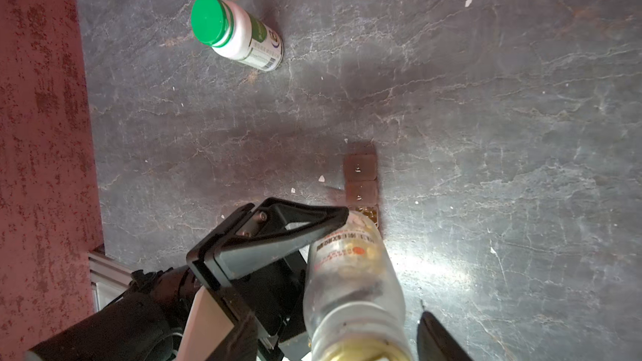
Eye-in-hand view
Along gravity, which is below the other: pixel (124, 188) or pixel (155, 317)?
It's pixel (124, 188).
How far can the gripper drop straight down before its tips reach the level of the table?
I'd estimate 0.23 meters.
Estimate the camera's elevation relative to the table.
The camera is at 0.31 meters.
